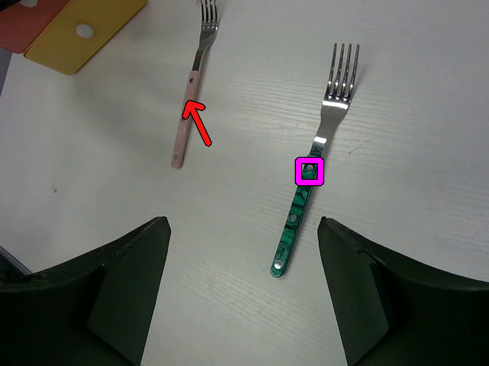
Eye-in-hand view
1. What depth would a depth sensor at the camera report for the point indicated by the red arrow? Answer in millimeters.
around 348mm
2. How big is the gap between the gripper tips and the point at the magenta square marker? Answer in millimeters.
around 133mm
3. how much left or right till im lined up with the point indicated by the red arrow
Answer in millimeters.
62mm to the left
